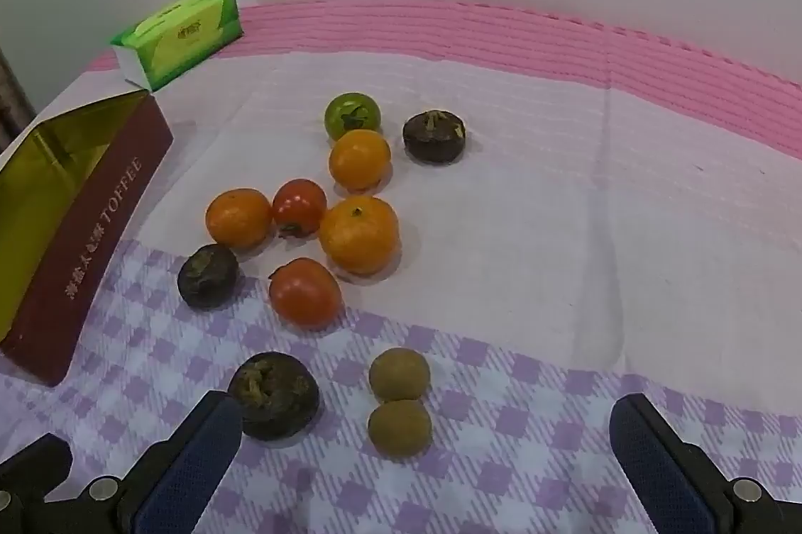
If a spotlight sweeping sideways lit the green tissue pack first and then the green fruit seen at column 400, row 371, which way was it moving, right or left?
Right
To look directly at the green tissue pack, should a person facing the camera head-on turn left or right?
Right
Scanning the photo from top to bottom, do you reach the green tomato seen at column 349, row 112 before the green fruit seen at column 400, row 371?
Yes
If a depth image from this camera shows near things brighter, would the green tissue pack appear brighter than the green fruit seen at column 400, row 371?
No
